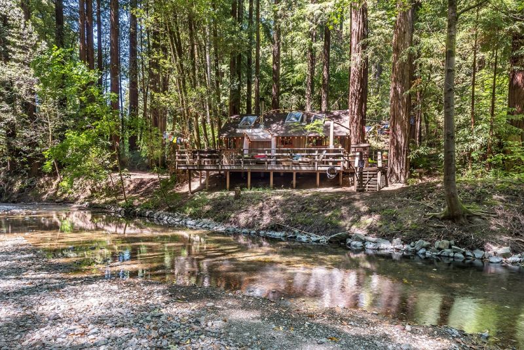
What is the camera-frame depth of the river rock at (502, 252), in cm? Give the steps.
Opposite edges: (494, 253), (510, 251)
Actual size parallel to the image plane ≈ 39.7 cm
Apparent size = √((510 - 494)² + (253 - 251)²) = 16 px
Focal length ≈ 320 px
Distance from the camera = focal length · actual size / apparent size = 320 · 39.7 / 16 = 794.0 cm
